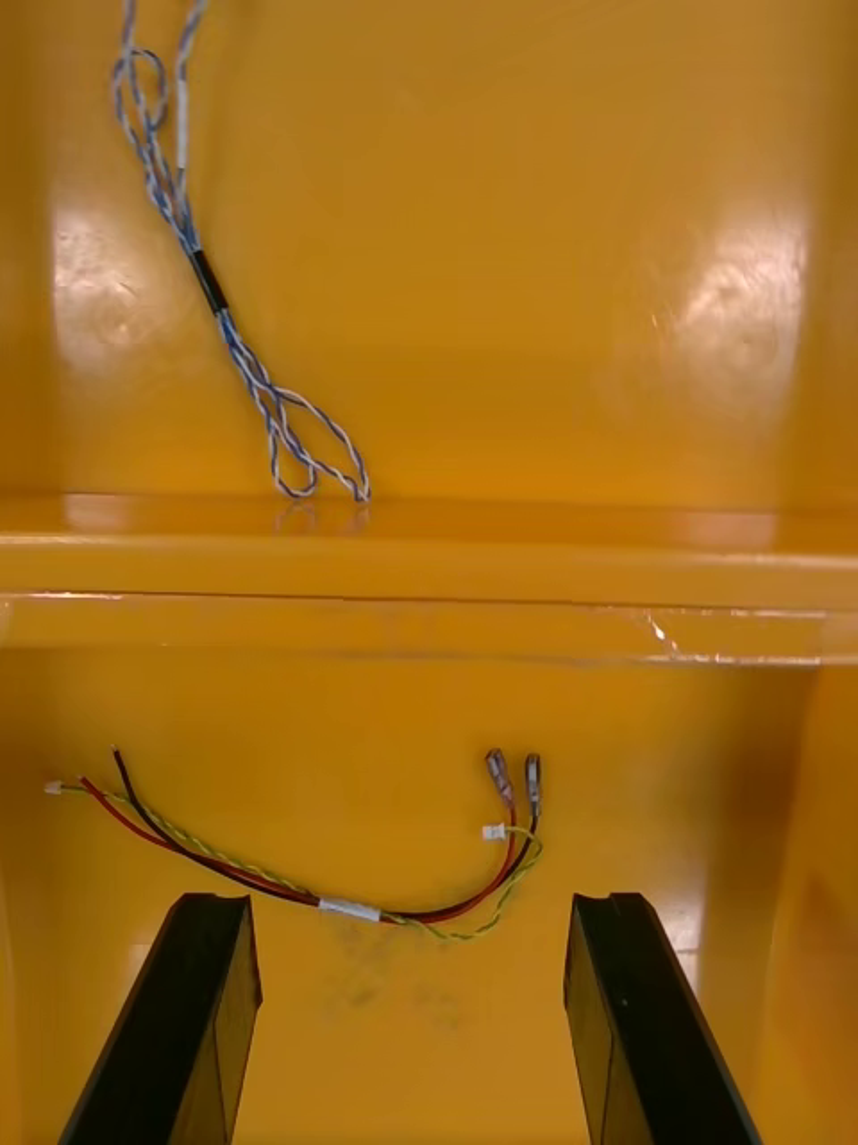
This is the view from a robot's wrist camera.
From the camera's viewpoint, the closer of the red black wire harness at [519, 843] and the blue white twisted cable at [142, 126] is the blue white twisted cable.
